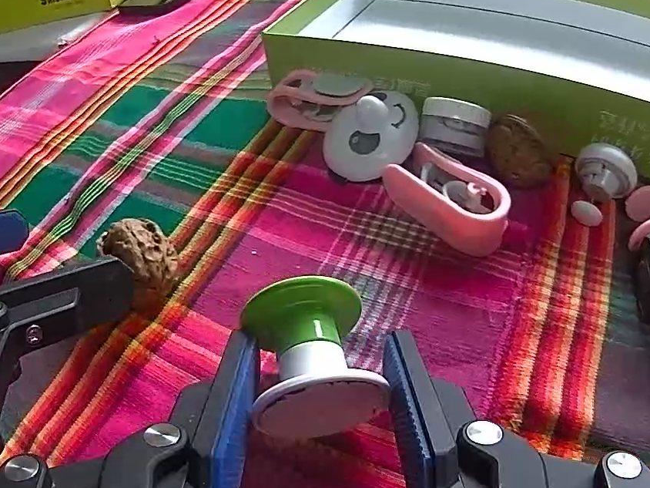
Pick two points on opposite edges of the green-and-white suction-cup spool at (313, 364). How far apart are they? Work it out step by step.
Physical span ≈ 4.0 cm
Opposite edges: (297, 276), (326, 436)
Span in the image = √((326 − 297)² + (436 − 276)²) = 163 px
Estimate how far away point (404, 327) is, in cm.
13.7
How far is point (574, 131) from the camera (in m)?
0.166
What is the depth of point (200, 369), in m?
0.138
